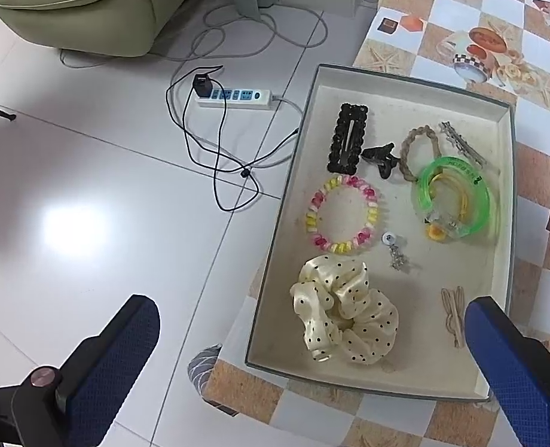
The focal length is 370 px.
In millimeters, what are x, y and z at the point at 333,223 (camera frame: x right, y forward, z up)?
(53, 333, 0)

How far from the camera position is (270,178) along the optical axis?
3.192 feet

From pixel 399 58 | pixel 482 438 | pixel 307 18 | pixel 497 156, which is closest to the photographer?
pixel 482 438

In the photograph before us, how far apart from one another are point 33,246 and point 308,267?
110.5 cm

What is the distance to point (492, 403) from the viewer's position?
27.4 cm

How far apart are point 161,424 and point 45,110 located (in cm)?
114.4

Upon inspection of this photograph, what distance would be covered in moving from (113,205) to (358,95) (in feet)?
2.840

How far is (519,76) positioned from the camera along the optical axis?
351 mm

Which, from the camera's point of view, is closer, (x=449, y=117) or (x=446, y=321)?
(x=446, y=321)

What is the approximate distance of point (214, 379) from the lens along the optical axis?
1.034ft

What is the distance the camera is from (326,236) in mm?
330

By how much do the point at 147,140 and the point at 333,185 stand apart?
2.840ft

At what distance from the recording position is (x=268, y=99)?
100.6 cm

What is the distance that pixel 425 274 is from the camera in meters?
0.311

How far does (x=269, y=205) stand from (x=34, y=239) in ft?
2.609

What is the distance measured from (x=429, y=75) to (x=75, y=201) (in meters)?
1.055

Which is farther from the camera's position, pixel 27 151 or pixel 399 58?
pixel 27 151

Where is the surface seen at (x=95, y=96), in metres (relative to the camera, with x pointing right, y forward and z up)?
(-0.638, 1.129, 0.425)

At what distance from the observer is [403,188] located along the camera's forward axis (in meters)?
0.333

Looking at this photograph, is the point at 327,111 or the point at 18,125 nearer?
the point at 327,111

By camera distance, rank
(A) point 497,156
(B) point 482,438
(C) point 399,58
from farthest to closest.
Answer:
1. (C) point 399,58
2. (A) point 497,156
3. (B) point 482,438

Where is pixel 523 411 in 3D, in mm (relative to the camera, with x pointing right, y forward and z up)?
(57, 65, -47)

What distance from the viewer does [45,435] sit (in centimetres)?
5.3
